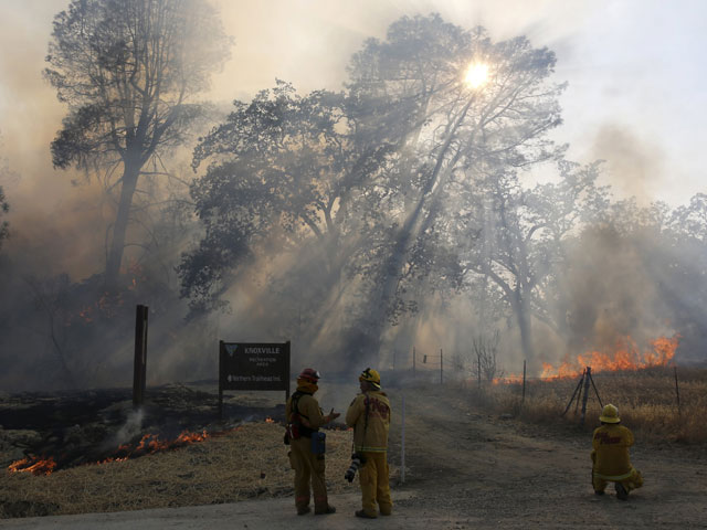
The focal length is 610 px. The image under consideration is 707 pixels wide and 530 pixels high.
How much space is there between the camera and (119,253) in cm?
4038

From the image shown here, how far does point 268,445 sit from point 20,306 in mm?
31609

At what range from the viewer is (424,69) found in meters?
40.7

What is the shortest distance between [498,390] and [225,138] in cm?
2512

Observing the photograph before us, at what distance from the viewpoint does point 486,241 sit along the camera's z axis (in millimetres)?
44883

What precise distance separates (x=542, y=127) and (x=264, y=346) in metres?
31.7

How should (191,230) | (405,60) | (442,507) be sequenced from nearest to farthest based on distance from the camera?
(442,507)
(405,60)
(191,230)

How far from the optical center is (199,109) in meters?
42.6

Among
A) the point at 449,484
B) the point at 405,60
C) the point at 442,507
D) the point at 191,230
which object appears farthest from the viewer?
the point at 191,230

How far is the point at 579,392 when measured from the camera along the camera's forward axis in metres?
18.6

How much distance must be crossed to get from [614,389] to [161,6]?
118 ft

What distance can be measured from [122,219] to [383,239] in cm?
1818

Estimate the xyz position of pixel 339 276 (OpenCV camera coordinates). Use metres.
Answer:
(-0.93, 0.77, 40.59)

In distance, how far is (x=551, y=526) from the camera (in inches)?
298

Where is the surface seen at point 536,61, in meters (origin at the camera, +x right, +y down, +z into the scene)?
(12.09, -13.50, 40.92)

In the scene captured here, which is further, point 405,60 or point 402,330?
point 402,330

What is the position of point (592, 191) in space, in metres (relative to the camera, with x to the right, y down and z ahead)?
(18.92, -5.82, 49.15)

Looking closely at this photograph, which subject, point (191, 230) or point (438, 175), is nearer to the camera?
point (438, 175)

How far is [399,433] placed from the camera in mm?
15868

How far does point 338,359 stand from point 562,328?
60.4 ft

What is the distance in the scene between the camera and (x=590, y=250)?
157ft

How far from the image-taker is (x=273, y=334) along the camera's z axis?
4361cm
